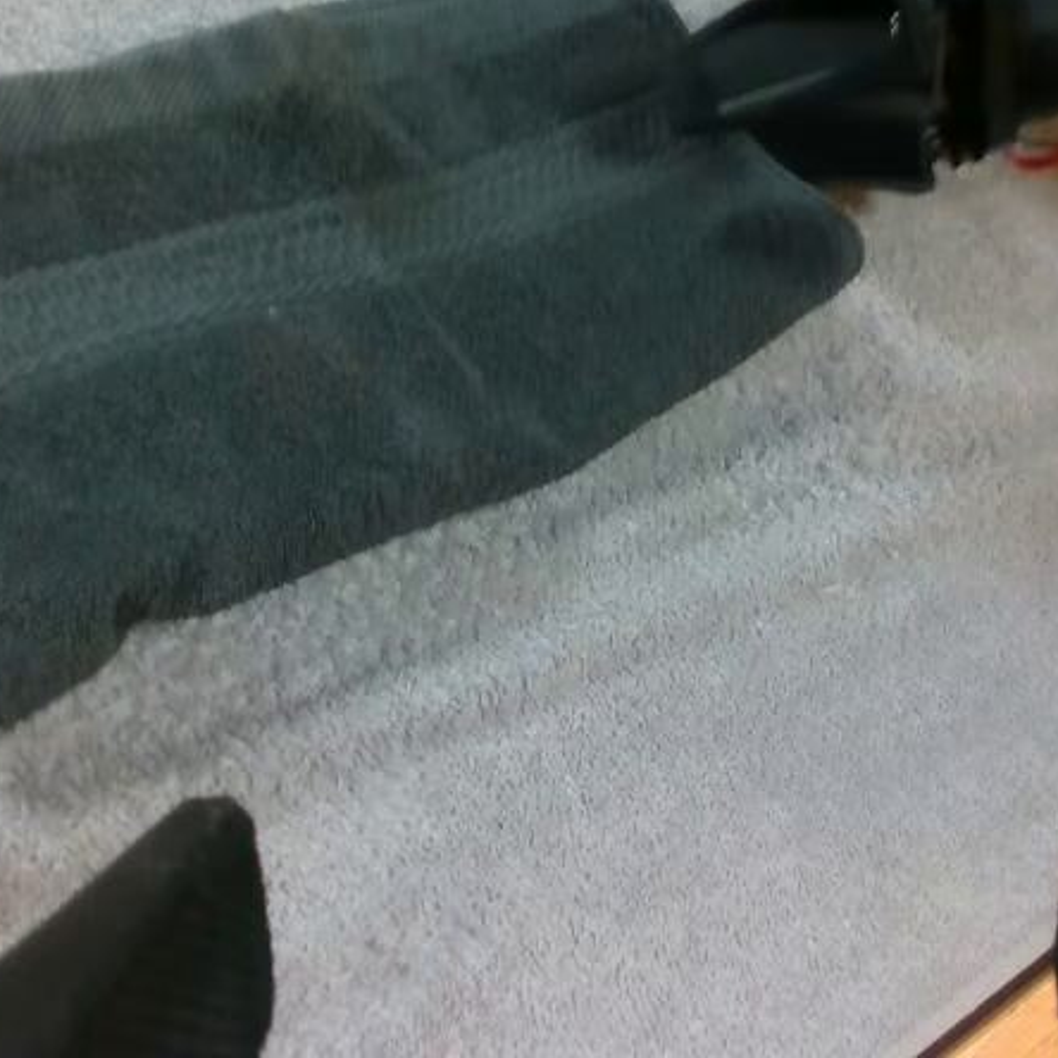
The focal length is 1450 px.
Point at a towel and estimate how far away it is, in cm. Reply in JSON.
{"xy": [291, 391], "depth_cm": 37.2}
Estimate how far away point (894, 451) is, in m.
0.470
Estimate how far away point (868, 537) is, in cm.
45.5
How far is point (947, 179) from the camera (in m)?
0.520
